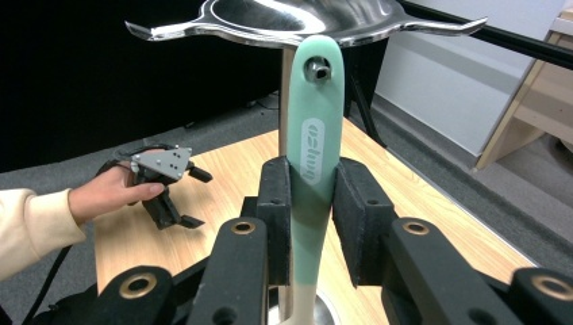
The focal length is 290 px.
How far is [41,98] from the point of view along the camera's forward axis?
1196mm

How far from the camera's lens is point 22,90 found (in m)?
1.141

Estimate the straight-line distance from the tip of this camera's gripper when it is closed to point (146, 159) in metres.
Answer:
0.370

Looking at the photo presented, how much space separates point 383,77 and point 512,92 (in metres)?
0.735

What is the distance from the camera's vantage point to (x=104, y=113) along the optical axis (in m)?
1.378

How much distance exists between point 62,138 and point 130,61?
47.7cm

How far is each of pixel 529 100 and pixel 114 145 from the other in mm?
1924

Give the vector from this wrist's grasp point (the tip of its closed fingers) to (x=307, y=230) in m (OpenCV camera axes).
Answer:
(0.000, 0.022, 0.010)

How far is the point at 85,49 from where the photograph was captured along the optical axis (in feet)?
3.868

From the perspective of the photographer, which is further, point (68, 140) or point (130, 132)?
point (130, 132)

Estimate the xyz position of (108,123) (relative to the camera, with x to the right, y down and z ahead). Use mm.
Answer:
(-860, -185, 1418)

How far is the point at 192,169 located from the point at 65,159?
49.77 inches

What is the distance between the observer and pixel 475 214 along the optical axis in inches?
50.99

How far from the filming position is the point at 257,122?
1.830 metres

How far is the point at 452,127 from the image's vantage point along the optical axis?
152.9 centimetres

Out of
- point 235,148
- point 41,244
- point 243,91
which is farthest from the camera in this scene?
point 243,91

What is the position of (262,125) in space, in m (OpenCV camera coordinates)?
(-0.142, -0.226, 1.806)

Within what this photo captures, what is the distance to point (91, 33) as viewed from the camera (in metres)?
1.157

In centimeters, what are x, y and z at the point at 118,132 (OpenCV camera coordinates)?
(-84.4, -15.1, 147.1)

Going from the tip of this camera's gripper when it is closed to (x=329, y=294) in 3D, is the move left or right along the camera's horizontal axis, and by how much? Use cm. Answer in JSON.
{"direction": "right", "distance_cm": 5.3}

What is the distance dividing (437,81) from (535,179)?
0.686 meters

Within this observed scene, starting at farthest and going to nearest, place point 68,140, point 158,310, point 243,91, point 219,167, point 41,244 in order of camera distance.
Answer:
point 243,91, point 68,140, point 219,167, point 41,244, point 158,310

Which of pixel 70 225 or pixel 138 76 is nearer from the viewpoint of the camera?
pixel 70 225

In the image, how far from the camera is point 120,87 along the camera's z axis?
4.418 ft

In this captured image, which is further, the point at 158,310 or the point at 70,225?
the point at 70,225

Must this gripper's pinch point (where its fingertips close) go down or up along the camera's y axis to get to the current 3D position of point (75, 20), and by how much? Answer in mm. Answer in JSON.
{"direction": "up", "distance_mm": 541}
